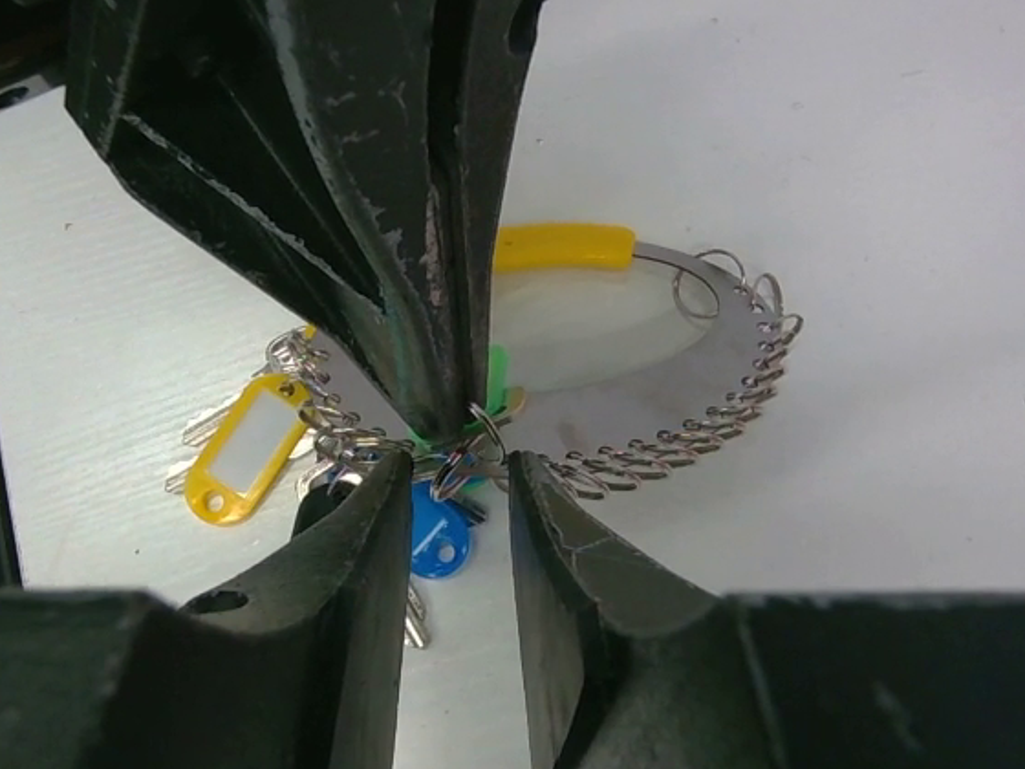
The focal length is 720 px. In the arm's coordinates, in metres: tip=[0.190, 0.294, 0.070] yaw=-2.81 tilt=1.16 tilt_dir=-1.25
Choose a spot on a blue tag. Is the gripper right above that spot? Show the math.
Blue tag: pixel (440, 555)
Where the gripper would land: (460, 496)
Error right in the picture ≈ -0.007 m
Error up in the picture ≈ -0.017 m
Picture right, in the arm's axes = (cos(yaw), sin(yaw)) = (cos(-2.81), sin(-2.81)) = (-0.946, -0.326)
Picture up, in the arm's axes = (-sin(yaw), cos(yaw)) = (0.326, -0.946)
Move = error right * picture right + error up * picture up = -0.007 * (-0.946, -0.326) + (-0.017) * (0.326, -0.946) = (0.001, 0.018) m
Goal = tip + move = (0.190, 0.294) + (0.001, 0.018) = (0.191, 0.312) m
Distance to move = sqrt(0.001^2 + 0.018^2) = 0.018 m
Lined up (within 0.02 m)? 0.018 < 0.02, so yes
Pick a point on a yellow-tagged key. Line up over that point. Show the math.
Yellow-tagged key: pixel (244, 454)
Where the gripper would land: (460, 496)
Error right in the picture ≈ -0.064 m
Error up in the picture ≈ 0.013 m
Picture right, in the arm's axes = (cos(yaw), sin(yaw)) = (cos(-2.81), sin(-2.81)) = (-0.946, -0.326)
Picture up, in the arm's axes = (-sin(yaw), cos(yaw)) = (0.326, -0.946)
Move = error right * picture right + error up * picture up = -0.064 * (-0.946, -0.326) + 0.013 * (0.326, -0.946) = (0.065, 0.009) m
Goal = tip + move = (0.190, 0.294) + (0.065, 0.009) = (0.255, 0.303) m
Distance to move = sqrt(0.065^2 + 0.009^2) = 0.066 m
Lined up to begin with (within 0.02 m)? 0.066 >= 0.02, so no
